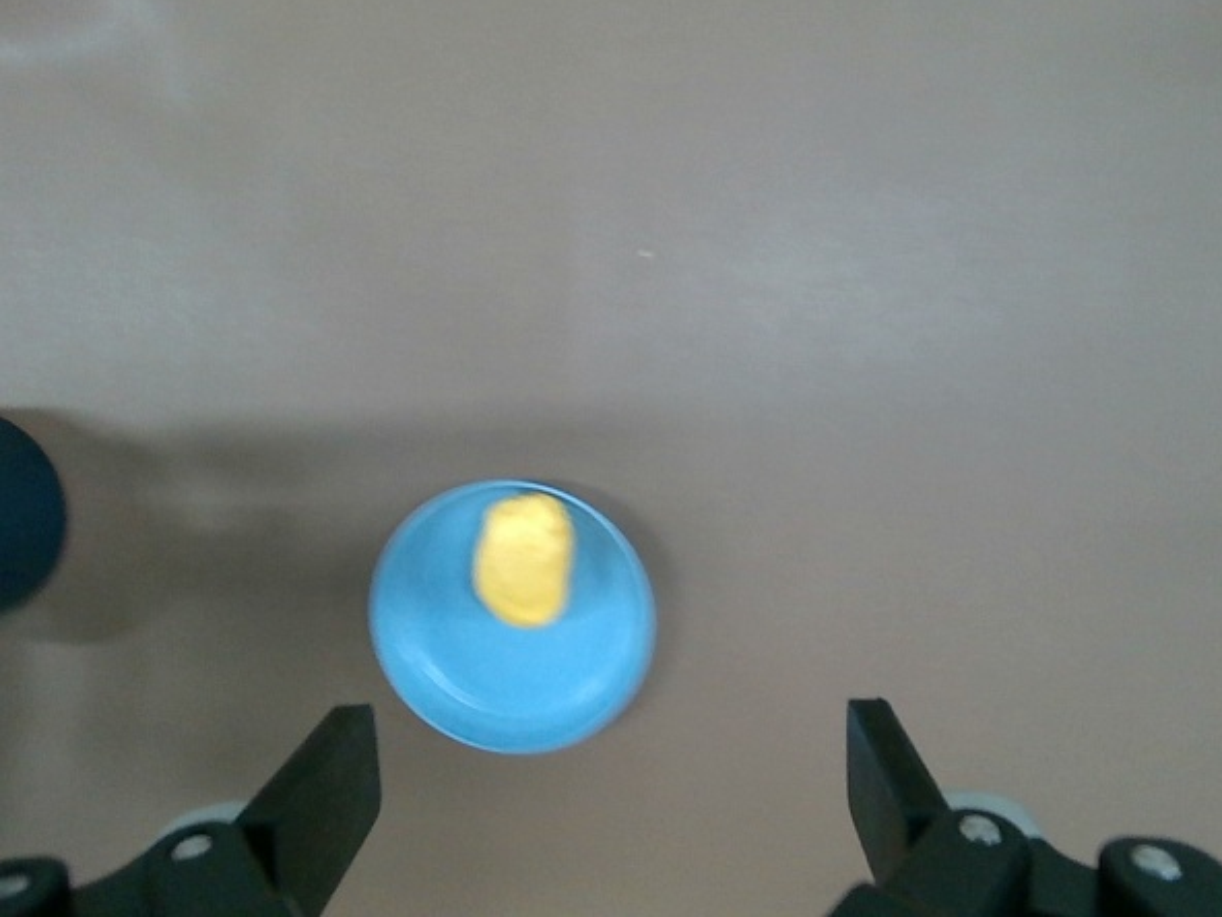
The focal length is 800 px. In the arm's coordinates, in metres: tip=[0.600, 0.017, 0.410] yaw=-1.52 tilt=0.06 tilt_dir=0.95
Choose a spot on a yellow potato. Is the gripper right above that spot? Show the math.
Yellow potato: pixel (525, 544)
Spot straight below the gripper: (671, 462)
Offset right in the image ≈ -0.094 m
Offset up in the image ≈ -0.046 m
Image right, in the arm's axes = (cos(yaw), sin(yaw)) = (cos(-1.52), sin(-1.52)) = (0.051, -0.999)
Image up, in the arm's axes = (-sin(yaw), cos(yaw)) = (0.999, 0.051)
Move = offset right × image right + offset up × image up = -0.094 × (0.051, -0.999) + (-0.046) × (0.999, 0.051) = (-0.051, 0.092) m
New position = tip + move = (0.600, 0.017) + (-0.051, 0.092) = (0.549, 0.109) m
Length of the move = √((-0.051)² + 0.092²) = 0.105 m
Lined up (within 0.02 m)? 0.105 ≥ 0.02, so no
